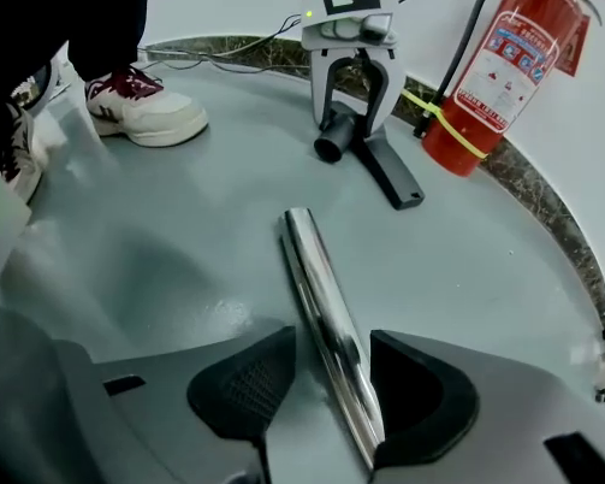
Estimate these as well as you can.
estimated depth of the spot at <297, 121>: 10.9 inches
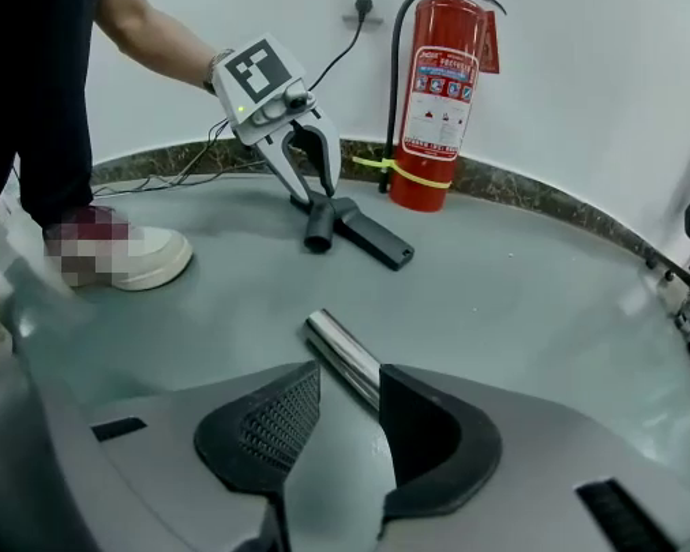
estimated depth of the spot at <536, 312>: 9.6 inches
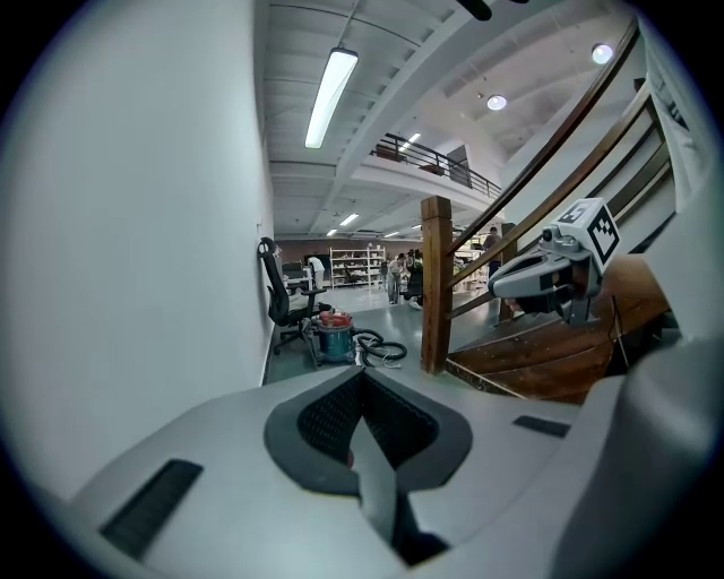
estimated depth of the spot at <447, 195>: 142.6 inches
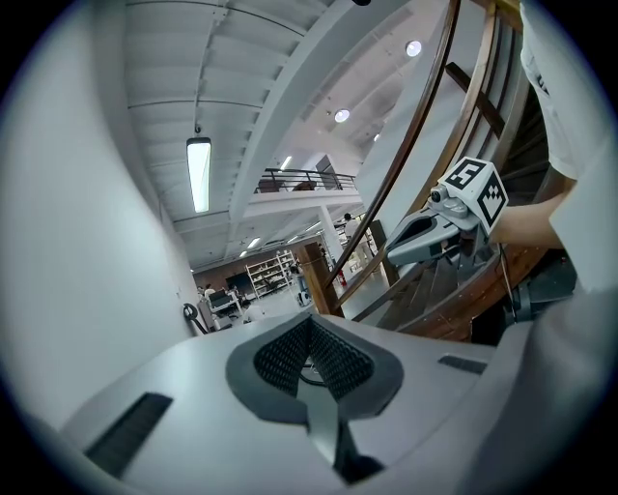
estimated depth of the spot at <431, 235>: 5.6 inches
